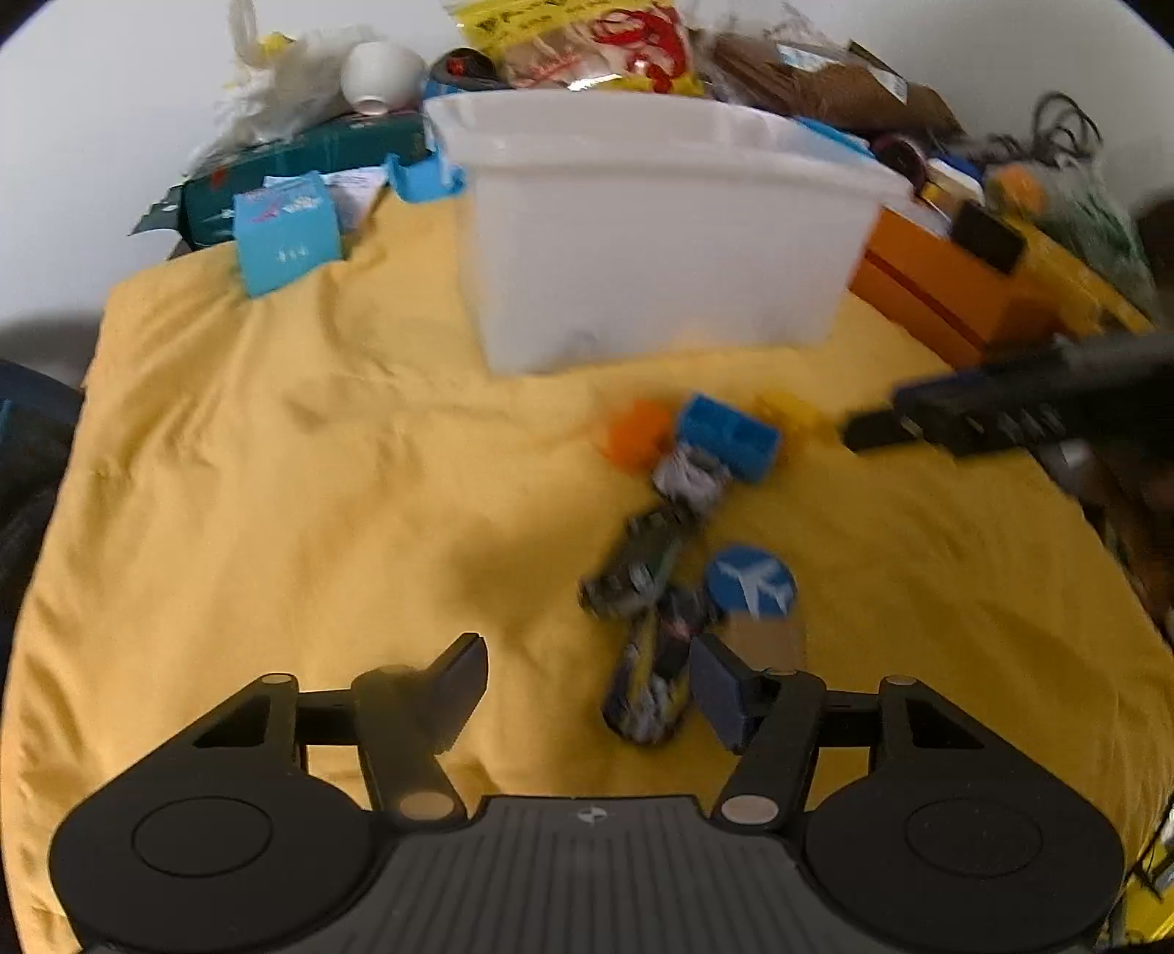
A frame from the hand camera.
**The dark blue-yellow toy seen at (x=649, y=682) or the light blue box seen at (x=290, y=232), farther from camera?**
light blue box

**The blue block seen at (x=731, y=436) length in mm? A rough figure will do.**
49

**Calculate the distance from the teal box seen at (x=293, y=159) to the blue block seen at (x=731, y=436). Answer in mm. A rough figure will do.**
470

